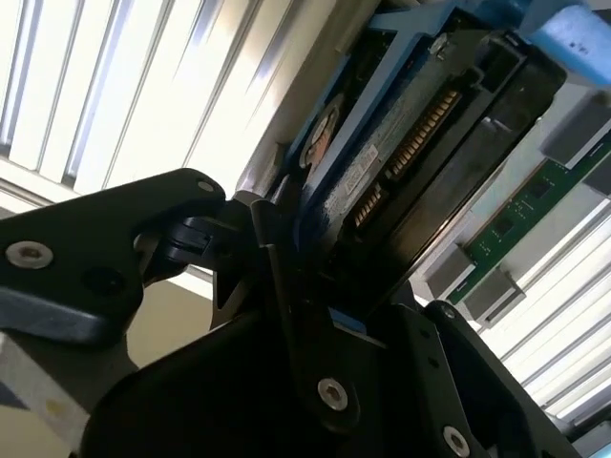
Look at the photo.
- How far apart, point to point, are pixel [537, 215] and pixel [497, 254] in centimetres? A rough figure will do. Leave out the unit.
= 3
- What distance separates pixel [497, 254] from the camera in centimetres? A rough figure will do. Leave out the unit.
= 24
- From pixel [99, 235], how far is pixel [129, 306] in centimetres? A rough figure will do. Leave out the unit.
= 2
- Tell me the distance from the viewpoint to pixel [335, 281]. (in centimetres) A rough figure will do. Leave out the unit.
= 11
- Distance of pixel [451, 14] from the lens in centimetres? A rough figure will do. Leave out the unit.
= 10
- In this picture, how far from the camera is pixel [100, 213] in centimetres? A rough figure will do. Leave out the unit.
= 8
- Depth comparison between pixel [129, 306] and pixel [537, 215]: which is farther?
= pixel [537, 215]
